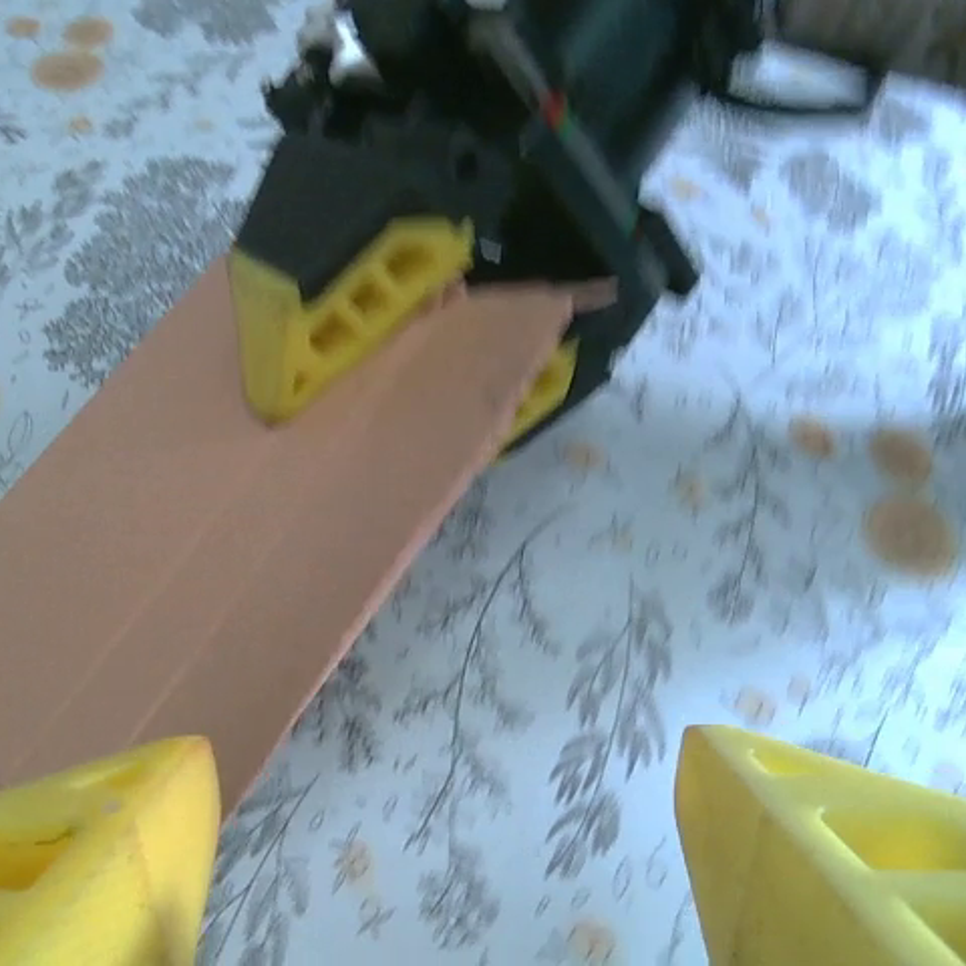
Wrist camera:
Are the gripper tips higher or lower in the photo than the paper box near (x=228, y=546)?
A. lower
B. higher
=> A
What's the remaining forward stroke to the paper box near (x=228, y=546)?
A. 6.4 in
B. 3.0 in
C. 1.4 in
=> B
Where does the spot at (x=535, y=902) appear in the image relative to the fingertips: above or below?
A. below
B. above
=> A
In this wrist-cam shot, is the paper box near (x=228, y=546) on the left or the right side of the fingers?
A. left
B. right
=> A
